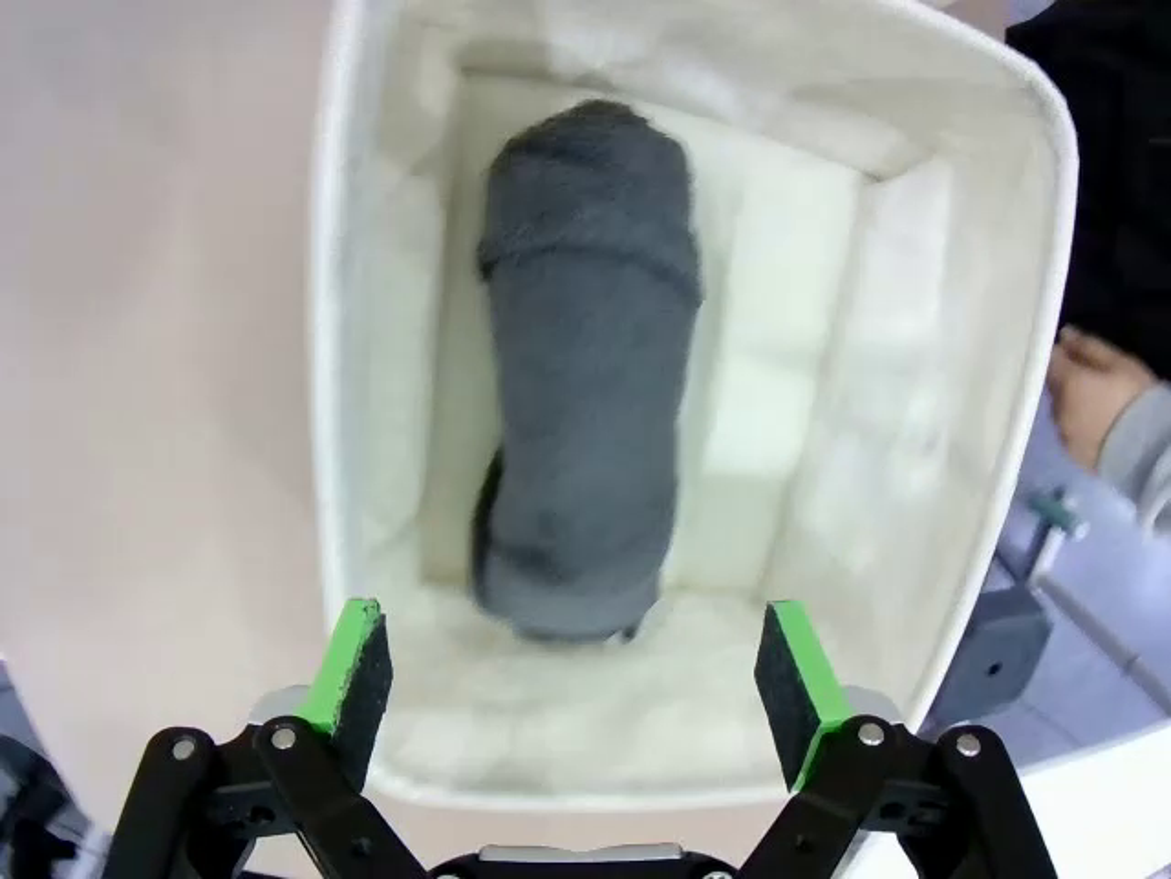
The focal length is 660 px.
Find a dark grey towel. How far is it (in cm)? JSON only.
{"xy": [586, 422], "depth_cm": 22.4}
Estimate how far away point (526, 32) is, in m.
0.197
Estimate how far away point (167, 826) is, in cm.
6.9
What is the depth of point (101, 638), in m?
0.320
